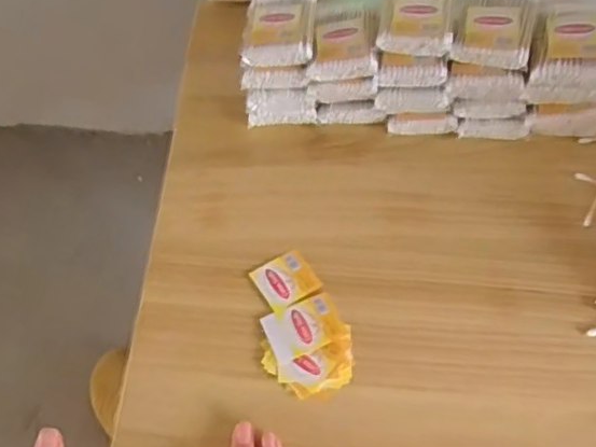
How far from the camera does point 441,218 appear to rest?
512 mm

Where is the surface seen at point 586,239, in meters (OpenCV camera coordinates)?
(0.220, 0.012, 0.499)

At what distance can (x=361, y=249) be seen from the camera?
502mm

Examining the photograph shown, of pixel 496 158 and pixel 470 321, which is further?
pixel 496 158

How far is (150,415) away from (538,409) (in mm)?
262

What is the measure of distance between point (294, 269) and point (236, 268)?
0.045 m

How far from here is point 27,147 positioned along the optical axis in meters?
1.128

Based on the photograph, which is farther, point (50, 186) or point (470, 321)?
point (50, 186)

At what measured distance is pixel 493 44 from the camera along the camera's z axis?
1.641 feet

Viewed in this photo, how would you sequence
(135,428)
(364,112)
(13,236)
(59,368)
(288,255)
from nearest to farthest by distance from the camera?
(135,428)
(288,255)
(364,112)
(59,368)
(13,236)

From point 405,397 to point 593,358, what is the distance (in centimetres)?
13.6

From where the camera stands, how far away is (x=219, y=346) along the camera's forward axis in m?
0.461

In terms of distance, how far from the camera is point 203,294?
48.0cm

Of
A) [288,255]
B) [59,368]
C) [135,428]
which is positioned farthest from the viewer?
[59,368]

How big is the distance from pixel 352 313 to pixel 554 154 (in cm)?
22.4

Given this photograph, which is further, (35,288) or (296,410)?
(35,288)

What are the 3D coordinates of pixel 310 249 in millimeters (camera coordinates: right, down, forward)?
(10, 20, 503)

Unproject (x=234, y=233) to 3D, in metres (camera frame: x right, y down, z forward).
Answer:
(-0.050, 0.008, 0.509)

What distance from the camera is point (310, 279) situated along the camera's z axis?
0.486m

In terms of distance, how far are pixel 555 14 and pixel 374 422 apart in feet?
1.123

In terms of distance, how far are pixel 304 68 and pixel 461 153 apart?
5.85 inches

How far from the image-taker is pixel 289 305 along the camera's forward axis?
47.3 centimetres

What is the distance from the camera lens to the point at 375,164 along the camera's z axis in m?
0.541
